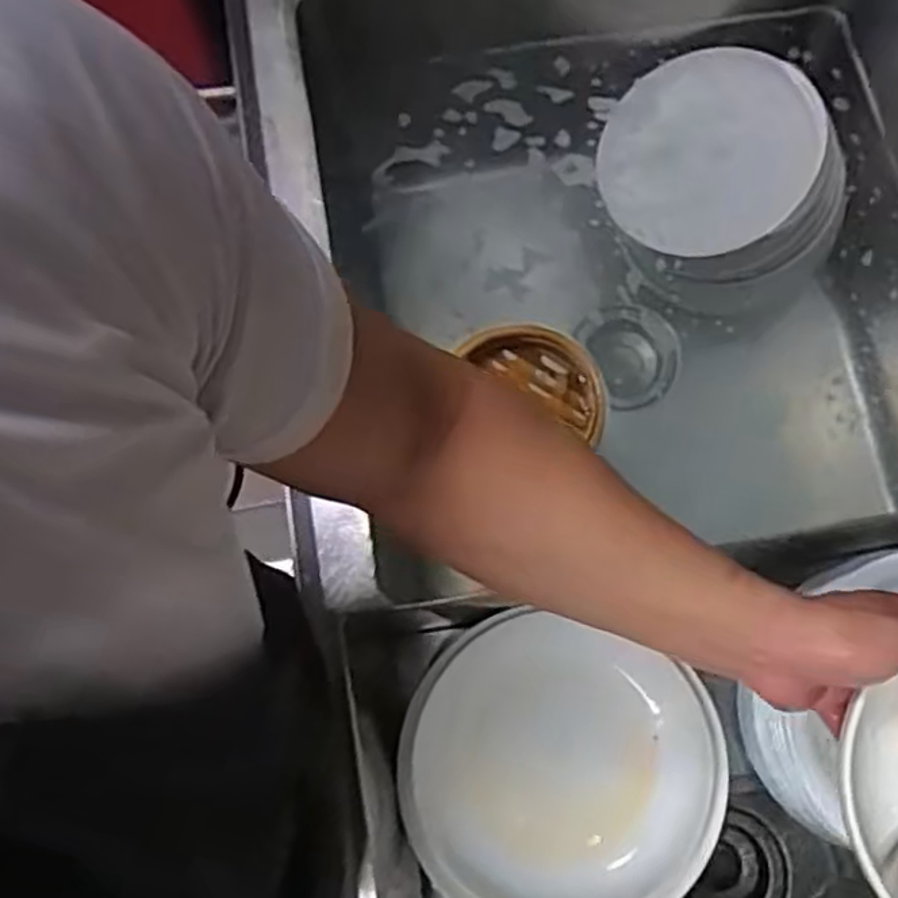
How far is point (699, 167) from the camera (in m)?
0.811
